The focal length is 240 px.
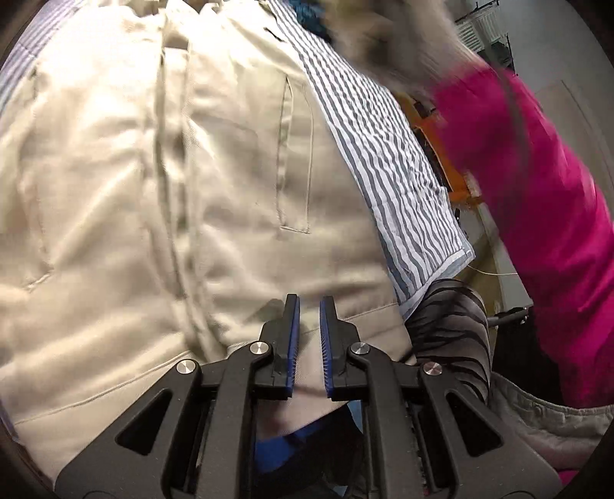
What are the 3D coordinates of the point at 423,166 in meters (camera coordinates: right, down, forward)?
(0.221, -0.148, 0.396)

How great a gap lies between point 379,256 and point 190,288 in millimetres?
130

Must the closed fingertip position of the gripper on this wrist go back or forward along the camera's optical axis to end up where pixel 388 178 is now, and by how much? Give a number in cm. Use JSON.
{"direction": "forward", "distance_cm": 15.9}

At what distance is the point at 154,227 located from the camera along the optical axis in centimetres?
10.5

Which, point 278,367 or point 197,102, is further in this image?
point 197,102

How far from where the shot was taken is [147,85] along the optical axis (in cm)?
11.6

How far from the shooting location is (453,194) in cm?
143.9

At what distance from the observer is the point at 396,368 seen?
0.070m

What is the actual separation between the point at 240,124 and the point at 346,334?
145 millimetres

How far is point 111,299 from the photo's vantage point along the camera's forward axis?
82 mm

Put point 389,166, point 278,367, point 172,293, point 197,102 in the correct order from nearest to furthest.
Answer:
point 278,367
point 172,293
point 197,102
point 389,166

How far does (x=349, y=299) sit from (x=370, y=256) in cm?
3.9

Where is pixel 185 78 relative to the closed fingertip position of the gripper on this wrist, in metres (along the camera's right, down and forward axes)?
(-0.095, -0.163, 0.002)

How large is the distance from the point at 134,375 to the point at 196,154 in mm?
126

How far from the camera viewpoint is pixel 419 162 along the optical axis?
14.93 inches

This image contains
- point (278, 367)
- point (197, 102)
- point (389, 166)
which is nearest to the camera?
point (278, 367)

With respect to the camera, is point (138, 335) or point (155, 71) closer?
point (138, 335)

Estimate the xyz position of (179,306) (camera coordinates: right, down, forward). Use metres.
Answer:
(-0.066, 0.032, 0.106)

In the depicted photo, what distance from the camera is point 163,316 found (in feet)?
0.325

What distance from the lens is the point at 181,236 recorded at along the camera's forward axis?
0.114 metres

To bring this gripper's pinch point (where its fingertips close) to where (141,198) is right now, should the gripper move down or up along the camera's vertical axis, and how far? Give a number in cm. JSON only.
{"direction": "up", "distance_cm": 5.9}

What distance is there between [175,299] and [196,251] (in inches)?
1.07

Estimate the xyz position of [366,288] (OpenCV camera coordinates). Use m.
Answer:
(0.040, 0.030, 0.155)

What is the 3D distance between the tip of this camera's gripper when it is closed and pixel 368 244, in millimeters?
69

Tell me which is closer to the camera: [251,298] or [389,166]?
[251,298]

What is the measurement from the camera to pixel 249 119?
5.90 inches

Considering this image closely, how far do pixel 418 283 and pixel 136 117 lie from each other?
312 millimetres
